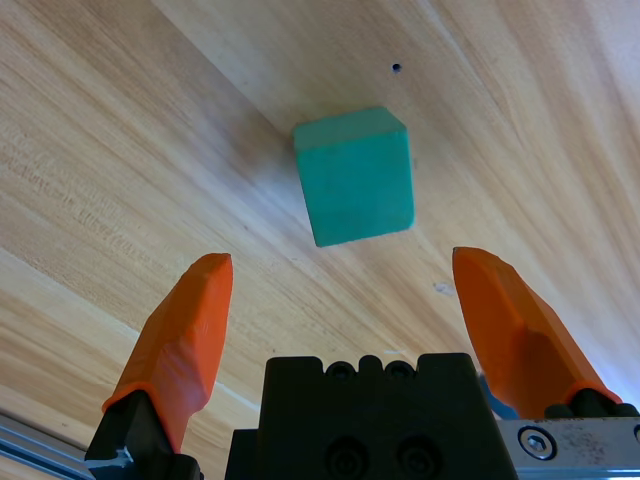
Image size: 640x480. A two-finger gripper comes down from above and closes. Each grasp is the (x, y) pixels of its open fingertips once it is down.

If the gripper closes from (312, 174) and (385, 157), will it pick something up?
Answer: No

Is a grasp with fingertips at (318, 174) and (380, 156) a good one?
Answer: No

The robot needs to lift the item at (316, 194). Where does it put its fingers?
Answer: [[278, 180], [420, 150]]

